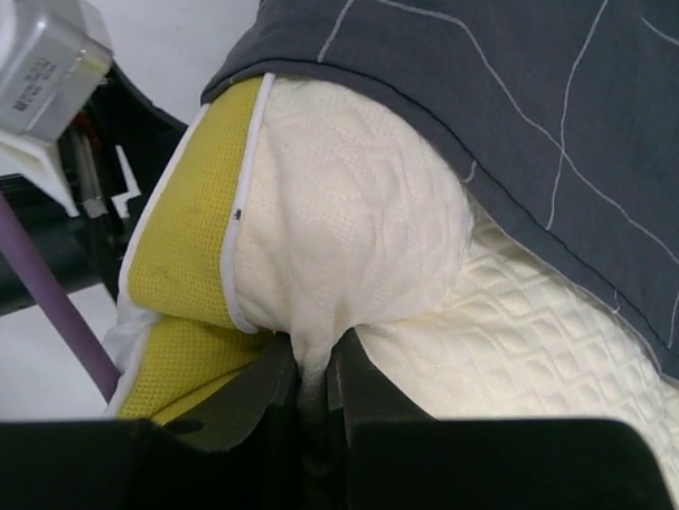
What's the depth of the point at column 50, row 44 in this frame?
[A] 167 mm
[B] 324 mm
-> [A]
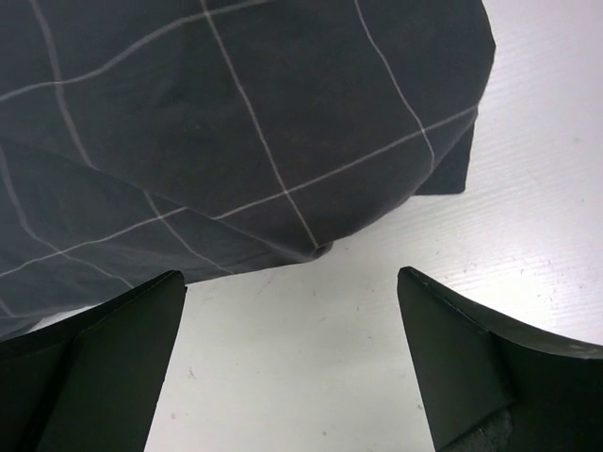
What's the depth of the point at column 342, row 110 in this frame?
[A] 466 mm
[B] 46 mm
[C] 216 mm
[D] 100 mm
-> [C]
